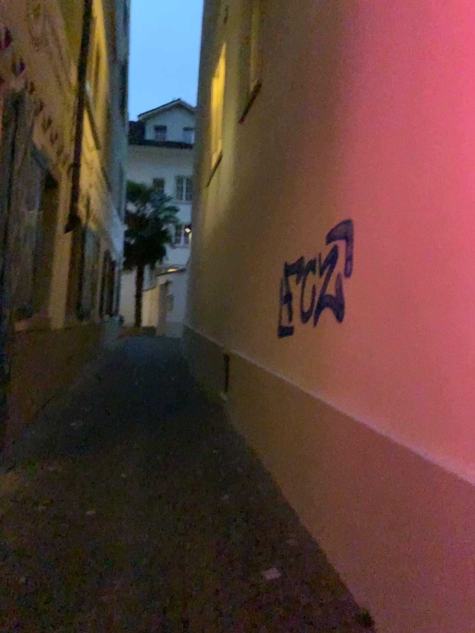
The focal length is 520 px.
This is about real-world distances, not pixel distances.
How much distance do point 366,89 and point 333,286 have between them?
103 centimetres

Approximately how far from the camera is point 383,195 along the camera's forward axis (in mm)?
2363

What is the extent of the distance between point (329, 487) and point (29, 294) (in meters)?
3.08

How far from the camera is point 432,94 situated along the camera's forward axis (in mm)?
1956

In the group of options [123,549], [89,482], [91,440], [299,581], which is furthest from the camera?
[91,440]

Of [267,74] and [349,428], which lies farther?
[267,74]

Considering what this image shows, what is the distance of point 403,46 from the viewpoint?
7.26ft

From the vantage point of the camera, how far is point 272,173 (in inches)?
176

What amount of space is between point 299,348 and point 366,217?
1.20 meters

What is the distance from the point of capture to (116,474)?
395 cm

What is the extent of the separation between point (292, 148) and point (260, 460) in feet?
8.08

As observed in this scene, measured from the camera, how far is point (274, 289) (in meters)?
4.20

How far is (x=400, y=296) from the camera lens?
7.09 ft

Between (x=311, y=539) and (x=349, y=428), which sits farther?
(x=311, y=539)

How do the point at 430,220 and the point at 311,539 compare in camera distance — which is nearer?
the point at 430,220

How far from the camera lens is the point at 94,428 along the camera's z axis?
500 centimetres

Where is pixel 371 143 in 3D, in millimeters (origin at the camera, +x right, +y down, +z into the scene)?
(650, -803, 2529)

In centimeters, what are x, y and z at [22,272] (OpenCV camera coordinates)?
(-168, -29, 409)

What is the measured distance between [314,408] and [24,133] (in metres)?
2.83

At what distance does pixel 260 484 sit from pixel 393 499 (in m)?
1.86

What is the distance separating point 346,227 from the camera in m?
2.79

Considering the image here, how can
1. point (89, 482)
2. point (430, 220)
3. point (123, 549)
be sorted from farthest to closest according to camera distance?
point (89, 482) > point (123, 549) > point (430, 220)

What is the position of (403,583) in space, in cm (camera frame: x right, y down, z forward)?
(62, 101, 194)
